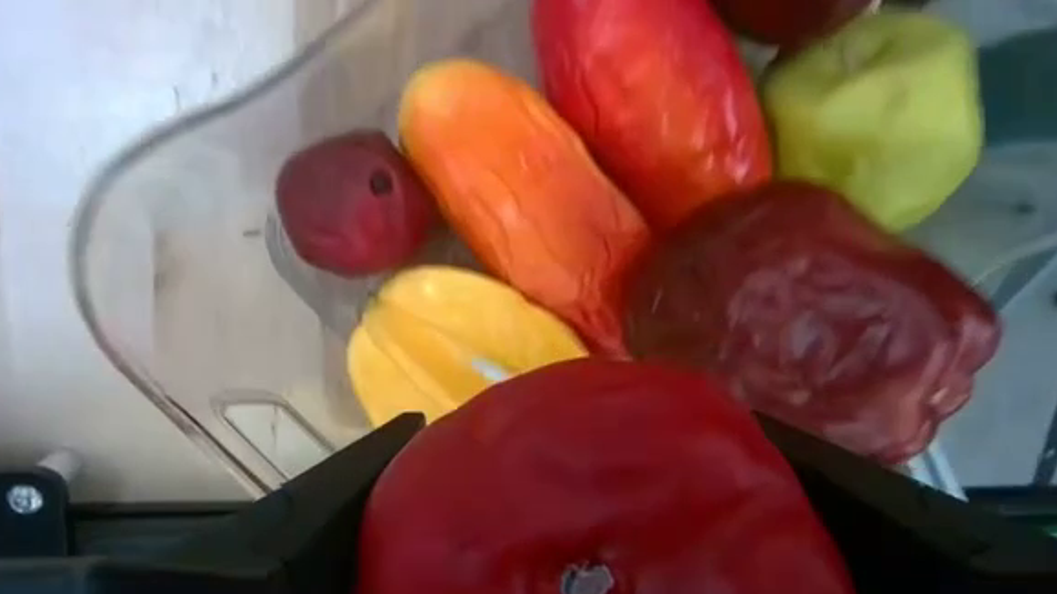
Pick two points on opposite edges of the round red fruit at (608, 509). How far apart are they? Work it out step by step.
Physical size ~ 5.4 cm
Edge pixels: (366, 509), (812, 509)
Apparent size = 812 - 366 = 446 px
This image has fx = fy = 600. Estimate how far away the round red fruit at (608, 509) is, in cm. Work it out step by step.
Distance = focal length * physical size / apparent size = 600 * 5.4 / 446 = 7.3 cm
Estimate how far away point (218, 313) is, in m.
0.220
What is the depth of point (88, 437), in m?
0.219
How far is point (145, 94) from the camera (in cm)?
19.7
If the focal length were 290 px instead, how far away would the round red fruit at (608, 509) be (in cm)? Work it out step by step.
Distance = focal length * physical size / apparent size = 290 * 5.4 / 446 = 3.5 cm
